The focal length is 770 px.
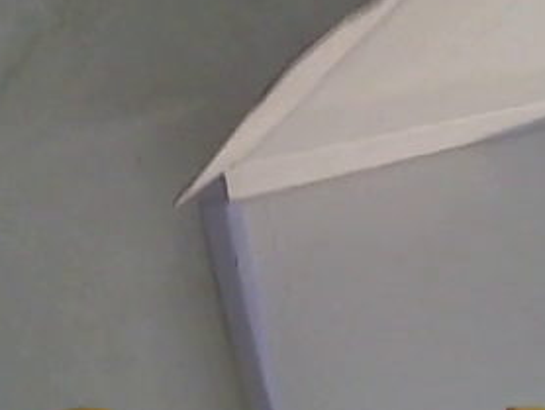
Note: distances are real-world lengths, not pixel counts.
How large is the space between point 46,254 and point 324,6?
0.422 feet

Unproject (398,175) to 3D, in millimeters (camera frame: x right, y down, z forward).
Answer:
(47, -11, 285)

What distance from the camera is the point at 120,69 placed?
0.249 meters

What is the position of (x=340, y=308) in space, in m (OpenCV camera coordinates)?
(0.024, 0.037, 0.276)

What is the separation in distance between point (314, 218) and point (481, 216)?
7.1cm

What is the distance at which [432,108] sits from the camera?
9.00 inches

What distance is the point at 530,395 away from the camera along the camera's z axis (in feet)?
1.003

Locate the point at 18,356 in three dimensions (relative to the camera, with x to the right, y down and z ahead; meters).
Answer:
(-0.076, 0.045, 0.238)

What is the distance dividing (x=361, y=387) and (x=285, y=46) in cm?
12.5

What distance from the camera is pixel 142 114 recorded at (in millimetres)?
252

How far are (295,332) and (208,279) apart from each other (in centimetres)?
3.6

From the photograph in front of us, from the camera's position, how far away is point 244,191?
0.260m

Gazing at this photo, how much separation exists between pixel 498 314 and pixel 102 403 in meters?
0.153

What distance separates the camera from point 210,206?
0.825 ft

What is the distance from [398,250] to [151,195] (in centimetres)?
9.4

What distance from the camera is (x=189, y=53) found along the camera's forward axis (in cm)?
25.7

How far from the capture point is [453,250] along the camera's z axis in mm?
294

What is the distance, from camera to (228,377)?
10.30 inches
